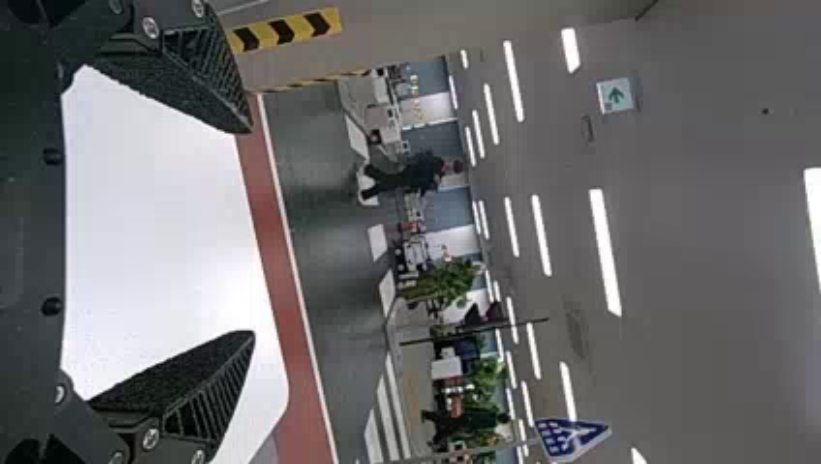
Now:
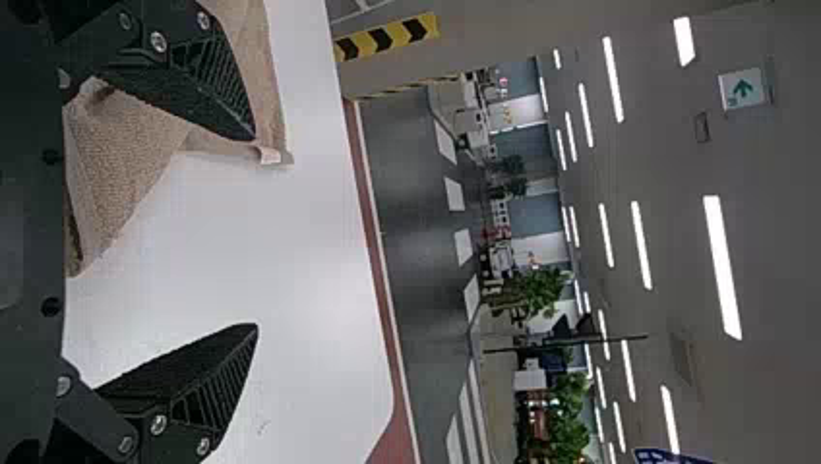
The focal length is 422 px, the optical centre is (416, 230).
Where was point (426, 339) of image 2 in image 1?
[341, 335]
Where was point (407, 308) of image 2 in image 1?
[320, 305]
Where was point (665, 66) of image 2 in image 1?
[556, 72]
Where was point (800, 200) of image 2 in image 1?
[661, 193]
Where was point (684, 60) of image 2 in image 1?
[571, 68]
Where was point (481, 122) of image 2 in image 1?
[392, 118]
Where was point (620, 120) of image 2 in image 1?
[521, 120]
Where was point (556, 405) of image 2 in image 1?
[471, 389]
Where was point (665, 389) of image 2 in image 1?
[563, 366]
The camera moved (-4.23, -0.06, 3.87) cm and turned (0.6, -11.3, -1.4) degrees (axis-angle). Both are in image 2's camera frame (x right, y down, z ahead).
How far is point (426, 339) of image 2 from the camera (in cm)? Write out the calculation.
Same point in image 1: (341, 335)
Lens distortion: small
Corrected for the turn = (341, 335) rotated by (-0.6, 11.3, 1.4) degrees = (422, 337)
Shift in x = 422 - 426 = -4 px, too small to triangulate
Depth by eye ≈ 414.5 cm
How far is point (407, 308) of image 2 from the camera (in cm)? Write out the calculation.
Same point in image 1: (320, 305)
Lens distortion: small
Corrected for the turn = (320, 305) rotated by (-0.6, 11.3, 1.4) degrees = (403, 306)
Shift in x = 403 - 407 = -4 px, too small to triangulate
Depth by eye ≈ 369.2 cm
